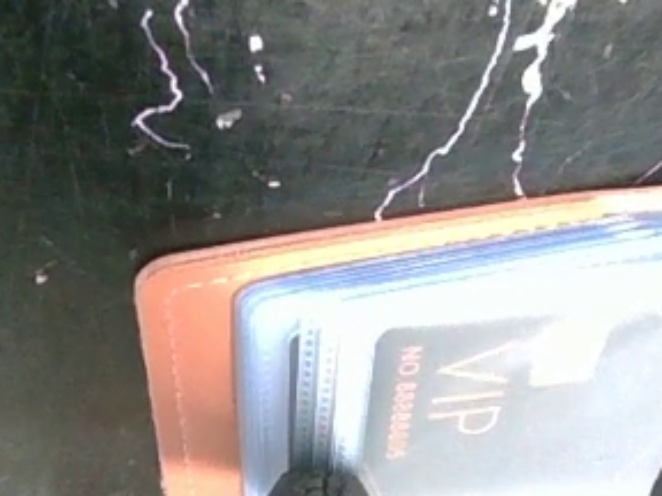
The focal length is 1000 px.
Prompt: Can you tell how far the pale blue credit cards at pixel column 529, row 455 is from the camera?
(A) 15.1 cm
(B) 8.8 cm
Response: (A) 15.1 cm

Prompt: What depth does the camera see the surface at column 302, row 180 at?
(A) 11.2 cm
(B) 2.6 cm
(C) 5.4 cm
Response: (A) 11.2 cm

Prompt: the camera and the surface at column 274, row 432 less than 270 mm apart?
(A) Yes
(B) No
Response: (A) Yes

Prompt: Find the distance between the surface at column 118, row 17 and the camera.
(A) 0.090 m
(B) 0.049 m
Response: (A) 0.090 m

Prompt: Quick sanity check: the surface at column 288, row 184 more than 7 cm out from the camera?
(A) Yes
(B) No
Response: (A) Yes

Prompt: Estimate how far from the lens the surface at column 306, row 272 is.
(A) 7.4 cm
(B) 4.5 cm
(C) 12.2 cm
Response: (C) 12.2 cm

